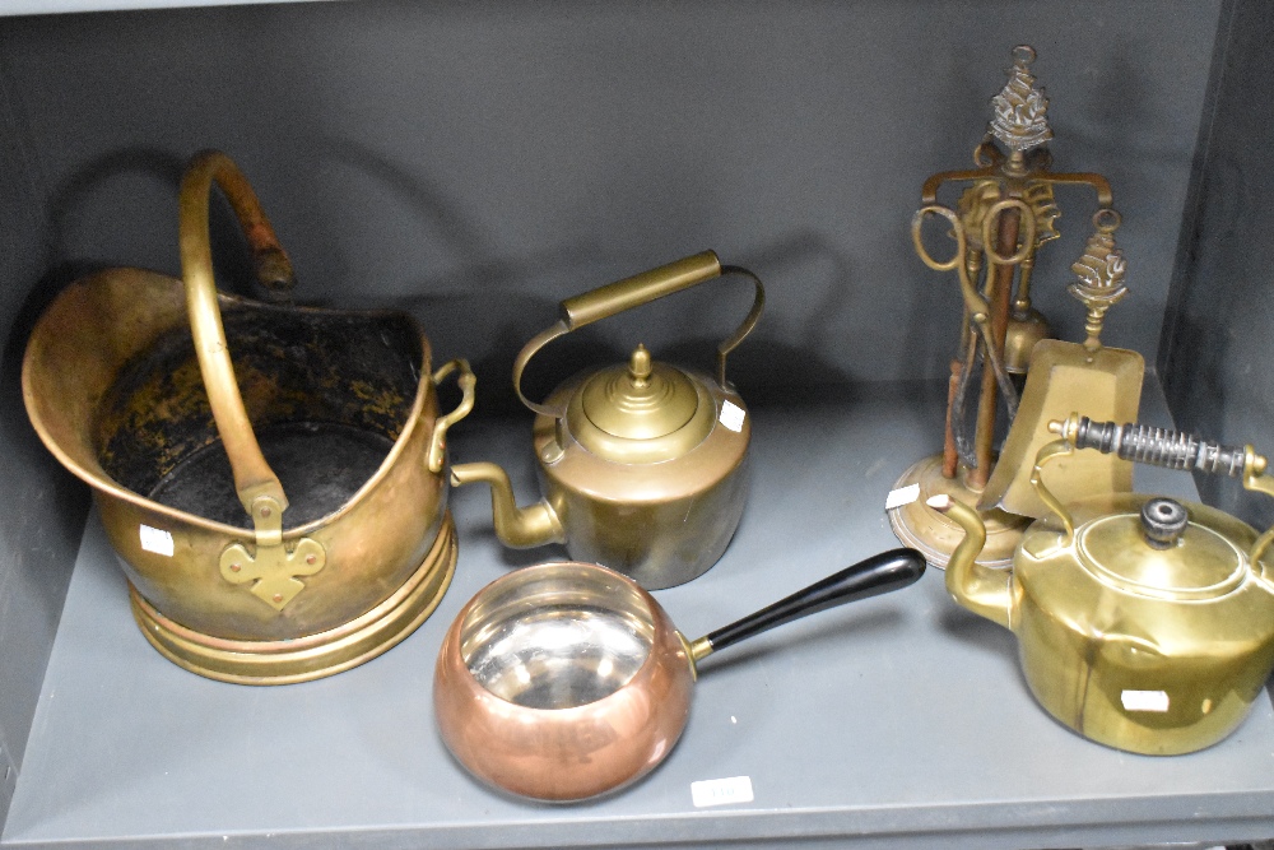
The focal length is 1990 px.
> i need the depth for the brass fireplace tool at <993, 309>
About 1491 millimetres from the camera.
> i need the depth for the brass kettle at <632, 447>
About 1520 millimetres from the camera.
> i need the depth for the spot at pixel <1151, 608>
About 1366 millimetres from the camera.
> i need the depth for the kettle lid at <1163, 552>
About 1390 millimetres from the camera.
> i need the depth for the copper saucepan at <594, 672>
About 1512 millimetres from the camera.
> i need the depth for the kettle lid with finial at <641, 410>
About 1528 millimetres from the camera.
